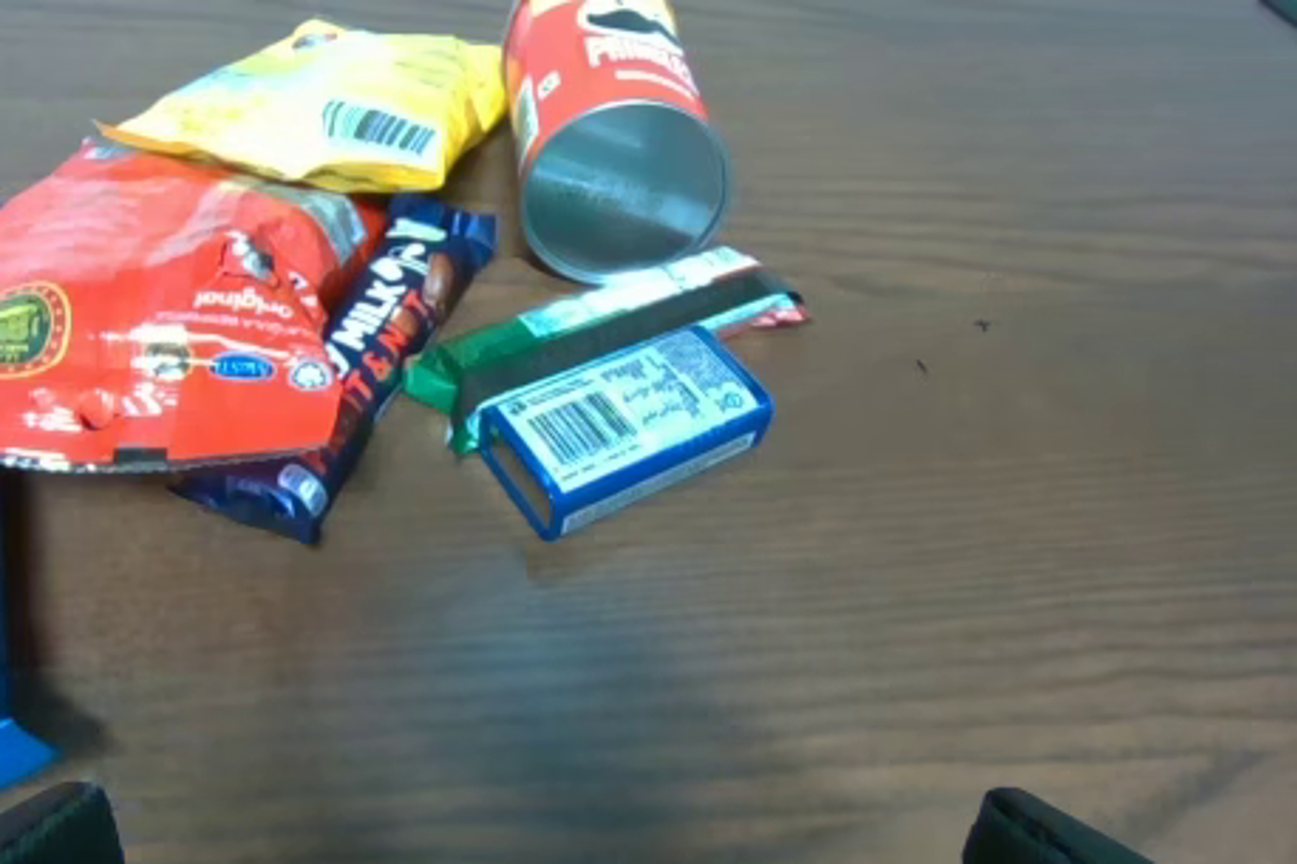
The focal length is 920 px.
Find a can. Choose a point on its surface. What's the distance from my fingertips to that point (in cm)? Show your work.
Where the fingertips would meet: pixel (524, 836), depth ≈ 9.5 cm
Can: pixel (618, 143), depth ≈ 27.9 cm
Forward = object depth - fingertip depth = 27.9 - 9.5 = 18.4 cm
Right of the fingertips ≈ 2.7 cm
Down from the fingertips ≈ -14.5 cm
Distance = √(forward² + right² + down²) = √(18.4² + 2.7² + (-14.5)²) = 23.6 cm
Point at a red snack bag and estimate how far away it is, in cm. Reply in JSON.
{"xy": [103, 344], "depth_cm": 21.5}
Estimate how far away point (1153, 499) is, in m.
0.285
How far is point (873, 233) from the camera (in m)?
0.356
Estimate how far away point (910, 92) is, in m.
0.429
